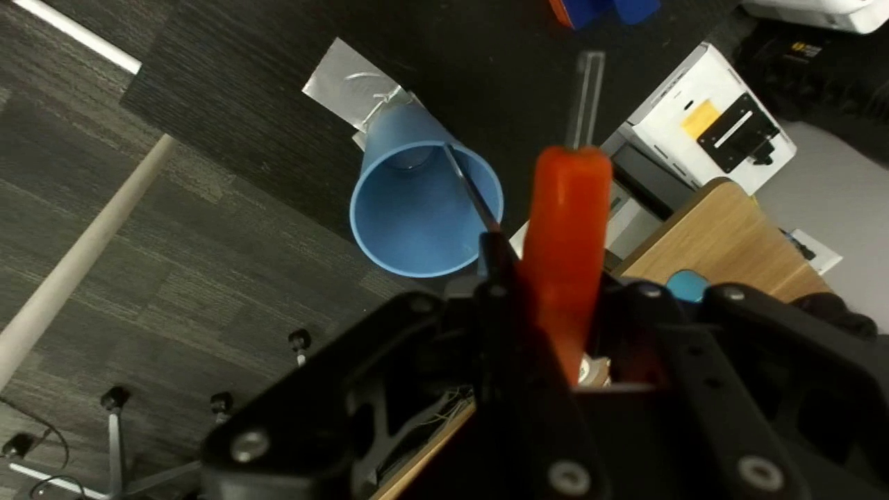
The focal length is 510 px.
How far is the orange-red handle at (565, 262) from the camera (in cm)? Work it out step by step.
Real size: about 2.1 cm
Edge pixels: (523, 255), (601, 269)
Apparent size = sqrt((601 - 523)^2 + (269 - 255)^2) = 79 px
Depth = focal length * real size / apparent size = 510 * 2.1 / 79 = 13.6 cm
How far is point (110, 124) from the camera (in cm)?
124.3
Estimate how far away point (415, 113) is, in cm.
35.9
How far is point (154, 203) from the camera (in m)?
1.364
